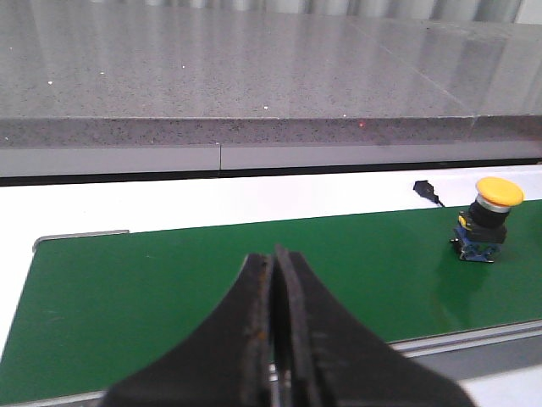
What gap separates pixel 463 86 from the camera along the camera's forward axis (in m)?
0.711

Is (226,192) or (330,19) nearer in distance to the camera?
(226,192)

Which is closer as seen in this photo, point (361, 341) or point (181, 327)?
point (361, 341)

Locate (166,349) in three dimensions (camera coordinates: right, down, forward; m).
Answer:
(-0.073, 0.114, 0.290)

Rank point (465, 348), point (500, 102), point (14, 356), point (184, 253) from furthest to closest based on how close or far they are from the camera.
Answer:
point (500, 102) → point (184, 253) → point (465, 348) → point (14, 356)

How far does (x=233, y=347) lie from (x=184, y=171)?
0.533 metres

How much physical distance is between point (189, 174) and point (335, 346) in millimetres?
537

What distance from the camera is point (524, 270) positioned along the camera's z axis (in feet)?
1.244

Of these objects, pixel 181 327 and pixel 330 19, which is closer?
pixel 181 327

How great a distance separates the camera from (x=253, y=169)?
0.607m

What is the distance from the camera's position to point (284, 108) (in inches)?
22.86

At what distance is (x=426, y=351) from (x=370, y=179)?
13.50 inches

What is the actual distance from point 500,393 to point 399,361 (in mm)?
361

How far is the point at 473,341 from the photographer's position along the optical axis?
318mm

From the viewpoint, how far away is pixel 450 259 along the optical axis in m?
0.386

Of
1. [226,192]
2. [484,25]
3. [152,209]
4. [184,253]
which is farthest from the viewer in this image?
[484,25]

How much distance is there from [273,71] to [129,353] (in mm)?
531

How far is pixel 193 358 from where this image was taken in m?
0.066

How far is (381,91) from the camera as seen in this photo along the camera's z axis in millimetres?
661

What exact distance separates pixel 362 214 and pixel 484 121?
0.316 m

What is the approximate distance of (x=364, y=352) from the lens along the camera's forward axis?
68 millimetres

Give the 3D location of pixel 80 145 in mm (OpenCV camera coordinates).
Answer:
(-242, -50, 530)

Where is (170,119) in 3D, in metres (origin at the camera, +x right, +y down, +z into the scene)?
(-0.128, -0.082, 0.528)
